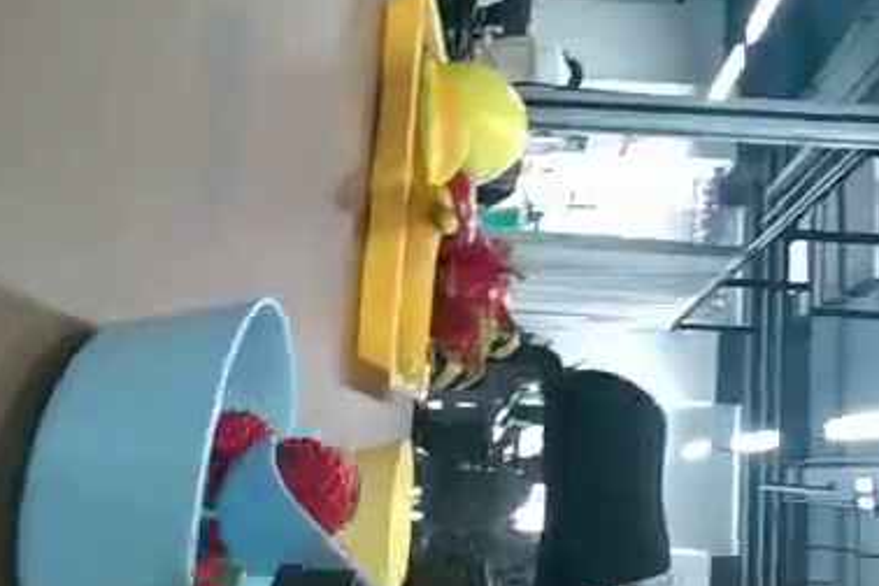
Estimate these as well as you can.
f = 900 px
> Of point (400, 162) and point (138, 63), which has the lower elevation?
point (138, 63)
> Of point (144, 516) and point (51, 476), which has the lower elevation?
point (51, 476)
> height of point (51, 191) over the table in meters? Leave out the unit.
0.000
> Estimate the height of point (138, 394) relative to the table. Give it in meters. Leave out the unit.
0.035
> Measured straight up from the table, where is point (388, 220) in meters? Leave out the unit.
0.018
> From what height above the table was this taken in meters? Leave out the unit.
0.123
